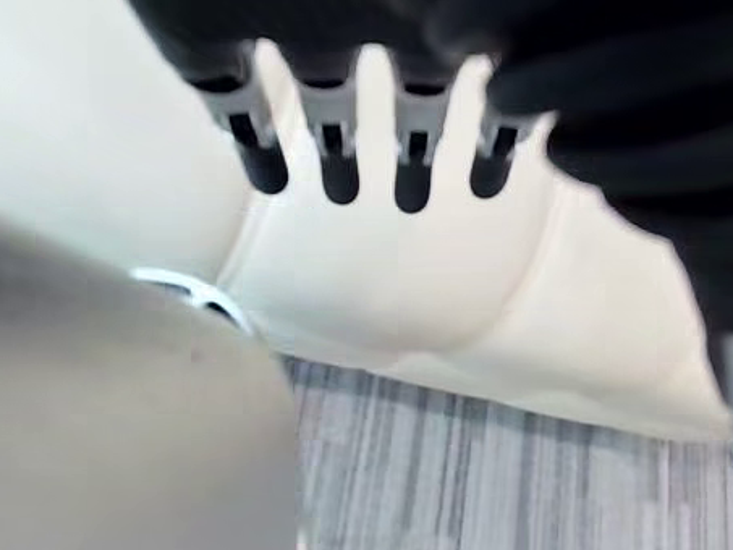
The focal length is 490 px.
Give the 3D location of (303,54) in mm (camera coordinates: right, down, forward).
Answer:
(-10, -37, 86)

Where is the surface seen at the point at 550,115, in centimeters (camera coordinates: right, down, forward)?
(2.8, -2.4, 7.3)

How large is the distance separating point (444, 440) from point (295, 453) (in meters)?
0.60

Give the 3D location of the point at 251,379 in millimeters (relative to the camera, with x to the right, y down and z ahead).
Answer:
(-28, 26, 122)

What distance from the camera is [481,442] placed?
69.8 centimetres

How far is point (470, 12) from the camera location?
0.06m

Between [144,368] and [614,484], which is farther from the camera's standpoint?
[614,484]

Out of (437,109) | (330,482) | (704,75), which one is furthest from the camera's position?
(330,482)

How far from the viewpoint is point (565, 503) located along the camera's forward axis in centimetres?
73.3

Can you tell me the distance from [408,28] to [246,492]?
0.09m

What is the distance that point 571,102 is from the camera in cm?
6.7

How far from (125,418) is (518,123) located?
100 millimetres

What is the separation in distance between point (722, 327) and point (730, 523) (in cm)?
107.2

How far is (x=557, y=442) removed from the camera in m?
0.75

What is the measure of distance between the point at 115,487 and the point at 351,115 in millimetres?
105

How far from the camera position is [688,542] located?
80.9 cm

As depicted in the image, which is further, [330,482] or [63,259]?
[330,482]

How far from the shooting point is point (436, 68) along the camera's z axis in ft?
0.33

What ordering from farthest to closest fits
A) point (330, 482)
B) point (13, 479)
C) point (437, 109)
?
point (330, 482) > point (437, 109) > point (13, 479)

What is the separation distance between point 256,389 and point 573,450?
0.78 meters

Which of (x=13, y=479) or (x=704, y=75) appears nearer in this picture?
(x=704, y=75)

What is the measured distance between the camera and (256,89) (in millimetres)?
132

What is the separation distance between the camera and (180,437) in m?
0.10
